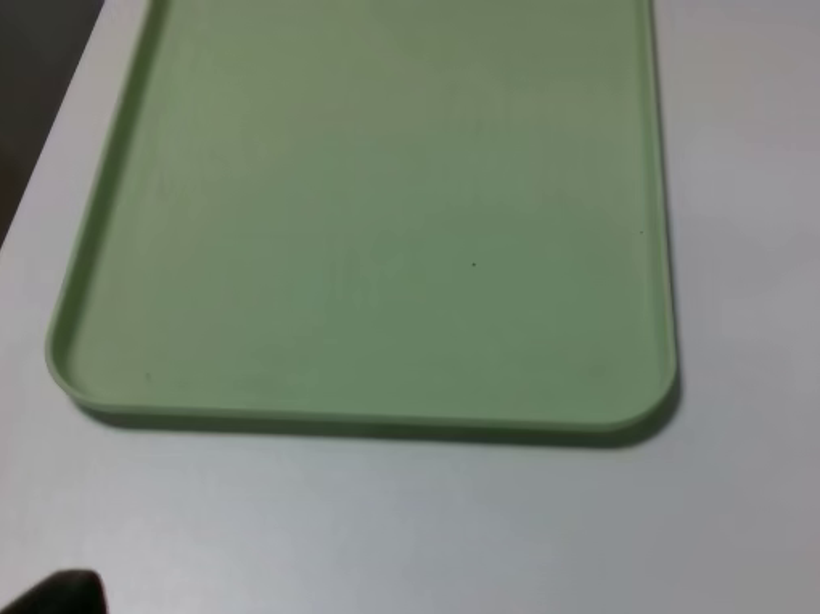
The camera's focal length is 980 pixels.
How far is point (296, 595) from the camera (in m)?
0.355
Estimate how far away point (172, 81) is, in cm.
49.5
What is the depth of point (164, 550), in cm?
36.5
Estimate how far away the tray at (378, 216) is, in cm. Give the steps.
Physical size ~ 26.0 cm
Opposite edges: (84, 219), (664, 219)
Size in pixels = 664 - 84 = 580 px
Depth = focal length * physical size / size in pixels = 980 * 26.0 / 580 = 43.9 cm
